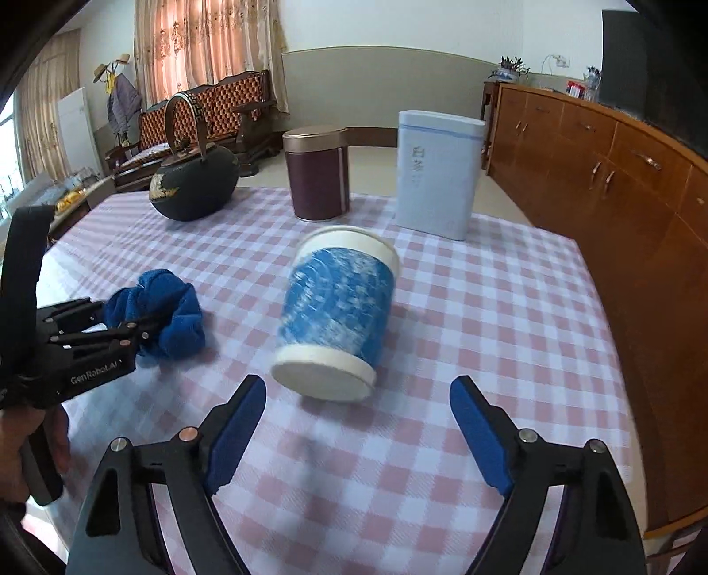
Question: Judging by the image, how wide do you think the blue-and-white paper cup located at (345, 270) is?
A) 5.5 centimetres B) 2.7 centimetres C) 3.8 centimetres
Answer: A

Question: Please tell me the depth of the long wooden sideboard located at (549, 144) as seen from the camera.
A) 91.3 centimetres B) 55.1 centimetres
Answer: A

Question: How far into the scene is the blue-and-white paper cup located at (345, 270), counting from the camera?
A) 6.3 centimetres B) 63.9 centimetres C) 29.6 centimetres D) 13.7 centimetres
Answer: D

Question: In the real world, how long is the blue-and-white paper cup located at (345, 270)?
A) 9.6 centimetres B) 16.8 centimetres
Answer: A

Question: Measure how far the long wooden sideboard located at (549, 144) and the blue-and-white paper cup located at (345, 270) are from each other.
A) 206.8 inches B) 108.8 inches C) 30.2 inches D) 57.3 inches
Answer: D

